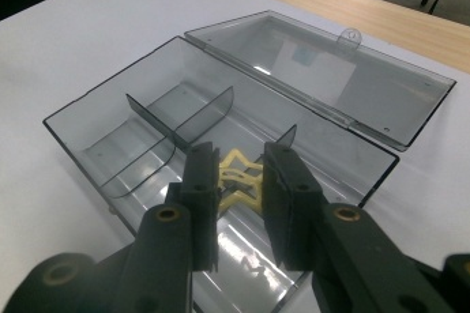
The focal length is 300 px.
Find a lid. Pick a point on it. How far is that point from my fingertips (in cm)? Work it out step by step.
Where the fingertips would meet: at (235, 166), depth ~ 11.2 cm
Lid: at (378, 94), depth ~ 23.3 cm
Ahead = object depth - fingertip depth = 23.3 - 11.2 = 12.1 cm
Right of the fingertips ~ 12.2 cm
Down from the fingertips ~ -5.0 cm
Total distance = sqrt(ahead**2 + right**2 + down**2) = sqrt(12.1**2 + 12.2**2 + (-5.0)**2) = 17.9 cm
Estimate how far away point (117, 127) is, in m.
0.245
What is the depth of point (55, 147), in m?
0.242
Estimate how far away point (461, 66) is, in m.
0.266
